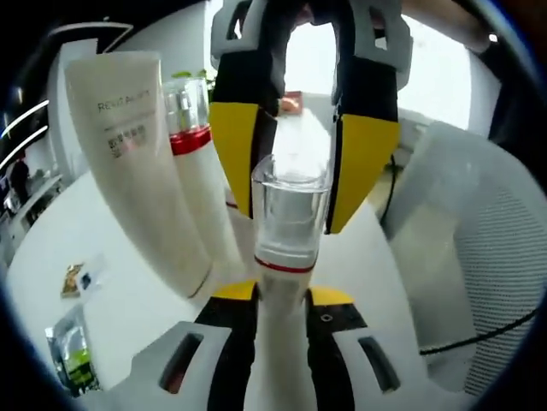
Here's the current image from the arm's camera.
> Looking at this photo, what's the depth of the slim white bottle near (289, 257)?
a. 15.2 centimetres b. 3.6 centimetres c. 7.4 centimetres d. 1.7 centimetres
c
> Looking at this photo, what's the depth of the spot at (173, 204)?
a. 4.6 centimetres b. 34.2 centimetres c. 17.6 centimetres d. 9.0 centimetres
d
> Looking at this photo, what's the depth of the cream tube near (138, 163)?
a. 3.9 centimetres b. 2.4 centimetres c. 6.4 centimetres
c
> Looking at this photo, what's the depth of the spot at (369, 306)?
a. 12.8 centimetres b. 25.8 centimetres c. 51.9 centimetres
a
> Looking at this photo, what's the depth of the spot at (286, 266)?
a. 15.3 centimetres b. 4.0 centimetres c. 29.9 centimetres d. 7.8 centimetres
d
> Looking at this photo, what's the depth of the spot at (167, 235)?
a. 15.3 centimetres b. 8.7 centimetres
b
